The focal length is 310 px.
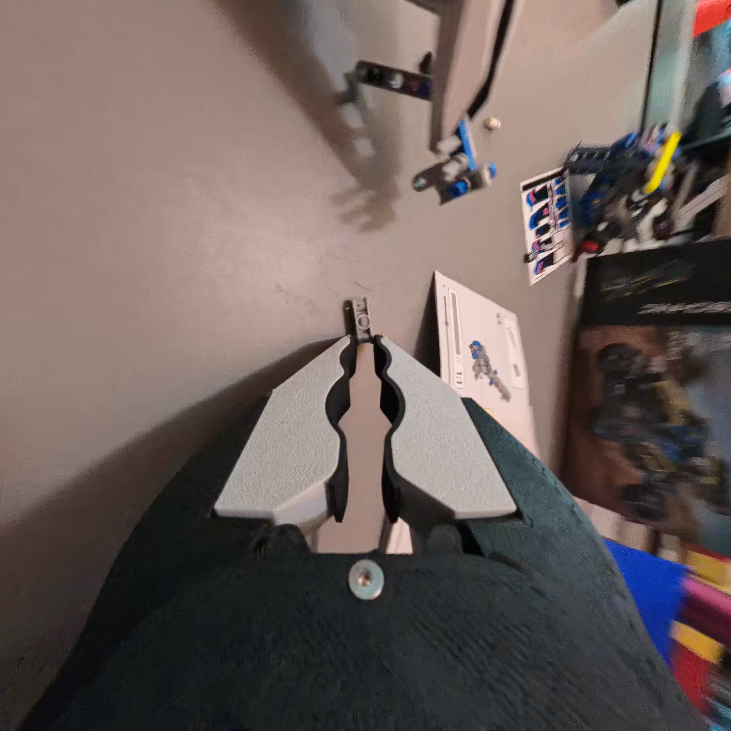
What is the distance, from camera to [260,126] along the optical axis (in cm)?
11.9

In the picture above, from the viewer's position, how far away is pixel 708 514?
260 mm

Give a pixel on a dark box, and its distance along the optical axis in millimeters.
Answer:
(652, 356), 275 millimeters

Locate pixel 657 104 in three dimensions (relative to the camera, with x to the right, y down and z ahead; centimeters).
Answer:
(37.6, -33.6, 39.5)

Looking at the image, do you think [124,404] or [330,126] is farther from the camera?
[330,126]

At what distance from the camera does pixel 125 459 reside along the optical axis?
0.10 metres

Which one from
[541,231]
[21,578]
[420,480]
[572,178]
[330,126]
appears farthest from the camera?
[572,178]

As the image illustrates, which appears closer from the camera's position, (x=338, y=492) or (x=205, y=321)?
(x=338, y=492)

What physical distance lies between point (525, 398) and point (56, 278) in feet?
0.85

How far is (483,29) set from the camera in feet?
0.32

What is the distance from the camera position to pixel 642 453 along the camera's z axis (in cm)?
28.9

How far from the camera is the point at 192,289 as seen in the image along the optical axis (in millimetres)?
112

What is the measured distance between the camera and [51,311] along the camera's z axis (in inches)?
3.56

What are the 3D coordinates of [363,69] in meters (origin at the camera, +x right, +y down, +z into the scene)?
(-0.001, -0.125, 0.129)

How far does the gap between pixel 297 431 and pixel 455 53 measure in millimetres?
130

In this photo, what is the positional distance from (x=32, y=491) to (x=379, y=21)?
232mm

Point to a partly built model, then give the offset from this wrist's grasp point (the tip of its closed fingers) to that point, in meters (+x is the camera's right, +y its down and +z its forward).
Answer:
(458, 166), offset (0.038, -0.066, -0.029)

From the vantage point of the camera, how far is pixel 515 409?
0.22 m

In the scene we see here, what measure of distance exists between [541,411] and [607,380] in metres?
0.07
